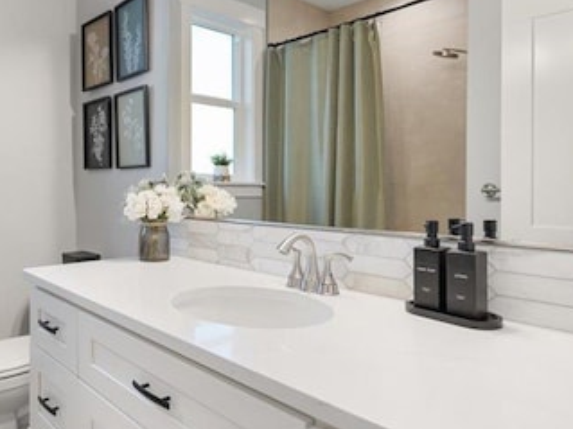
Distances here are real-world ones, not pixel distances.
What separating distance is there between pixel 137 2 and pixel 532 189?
5.44ft

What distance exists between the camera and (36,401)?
1.35 metres

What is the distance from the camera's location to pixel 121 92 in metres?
2.04

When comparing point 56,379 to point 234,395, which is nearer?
point 234,395

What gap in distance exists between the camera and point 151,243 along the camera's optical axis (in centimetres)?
167

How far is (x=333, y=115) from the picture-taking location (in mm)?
1357

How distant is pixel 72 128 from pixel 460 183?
2.00m

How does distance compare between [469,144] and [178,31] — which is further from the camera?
[178,31]

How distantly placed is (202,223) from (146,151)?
0.45 m

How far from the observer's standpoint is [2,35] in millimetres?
2024

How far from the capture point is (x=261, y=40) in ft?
4.89

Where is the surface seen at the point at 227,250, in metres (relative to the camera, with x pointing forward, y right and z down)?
(1.62, -0.22, 0.12)

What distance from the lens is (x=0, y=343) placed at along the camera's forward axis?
1820mm

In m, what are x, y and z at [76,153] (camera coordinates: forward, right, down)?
(2.34, -1.15, -0.33)

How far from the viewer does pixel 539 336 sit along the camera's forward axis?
95 cm

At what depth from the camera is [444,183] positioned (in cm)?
114

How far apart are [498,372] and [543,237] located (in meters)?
0.37

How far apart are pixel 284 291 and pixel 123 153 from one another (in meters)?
1.19

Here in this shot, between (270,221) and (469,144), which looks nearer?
(469,144)

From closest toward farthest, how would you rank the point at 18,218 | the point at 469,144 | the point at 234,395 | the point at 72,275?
the point at 234,395 < the point at 469,144 < the point at 72,275 < the point at 18,218

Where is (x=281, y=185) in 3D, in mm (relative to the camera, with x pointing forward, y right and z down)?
(1499, -32, -95)

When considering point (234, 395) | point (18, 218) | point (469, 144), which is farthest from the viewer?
point (18, 218)

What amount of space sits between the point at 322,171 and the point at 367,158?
0.49 feet
